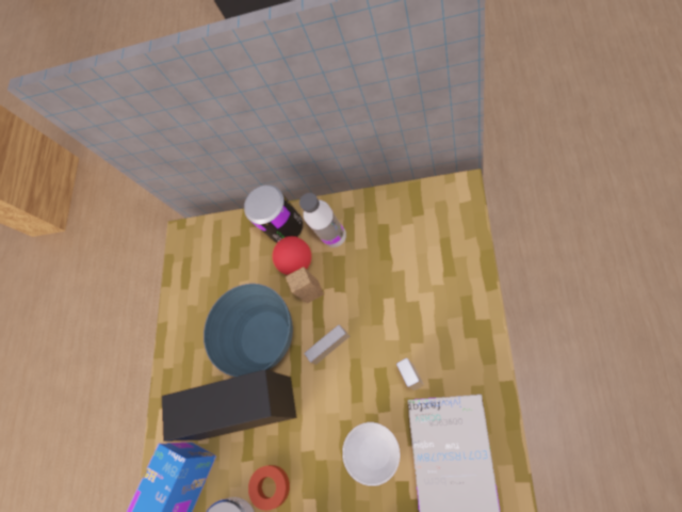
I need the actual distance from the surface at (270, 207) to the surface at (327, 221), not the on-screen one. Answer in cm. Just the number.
10.6
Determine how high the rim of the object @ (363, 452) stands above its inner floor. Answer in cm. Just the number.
2.9
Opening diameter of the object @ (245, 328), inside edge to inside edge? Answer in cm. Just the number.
15.1
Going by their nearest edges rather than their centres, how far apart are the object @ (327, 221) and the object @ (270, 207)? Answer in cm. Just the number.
4.1
